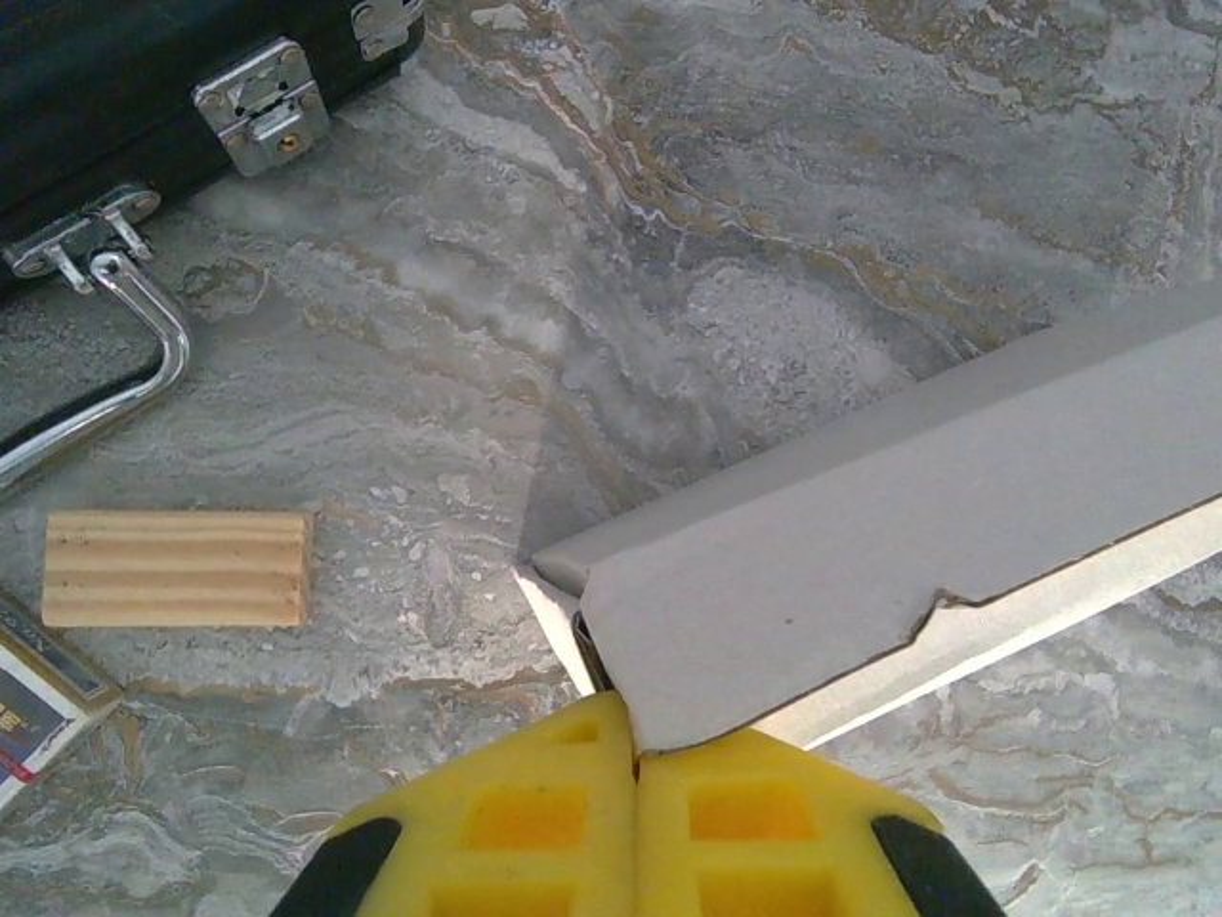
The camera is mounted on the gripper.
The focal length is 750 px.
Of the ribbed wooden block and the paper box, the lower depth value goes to the paper box.
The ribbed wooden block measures 0.029 metres across.
